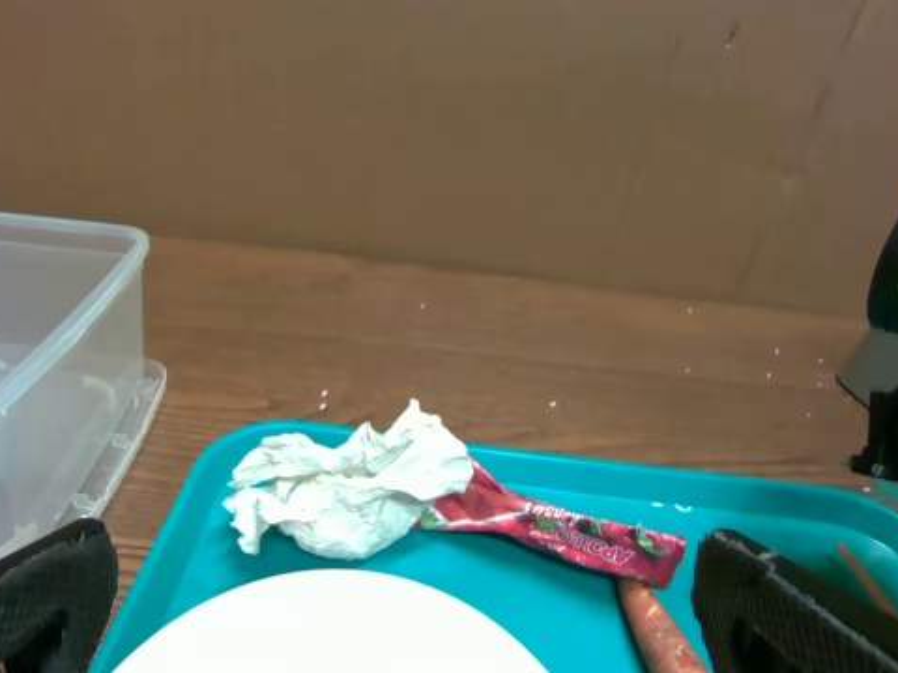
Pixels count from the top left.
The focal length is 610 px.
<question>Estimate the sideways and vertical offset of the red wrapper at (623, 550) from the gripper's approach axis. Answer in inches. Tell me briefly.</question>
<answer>Go 4.0 in to the right and 5.6 in down.</answer>
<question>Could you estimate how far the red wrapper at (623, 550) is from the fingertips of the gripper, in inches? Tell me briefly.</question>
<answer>approx 8.8 in</answer>
